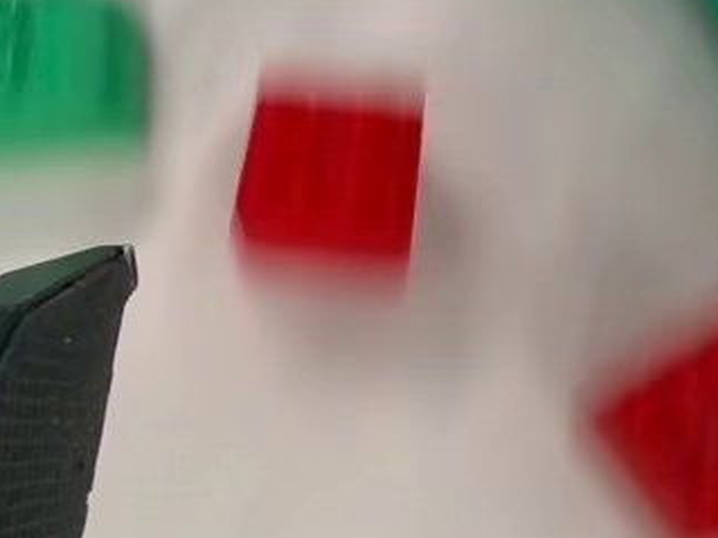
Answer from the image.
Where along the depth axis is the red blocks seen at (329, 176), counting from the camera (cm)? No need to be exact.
It's about 16 centimeters away.
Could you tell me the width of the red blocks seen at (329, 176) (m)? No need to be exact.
Roughly 0.03 meters.
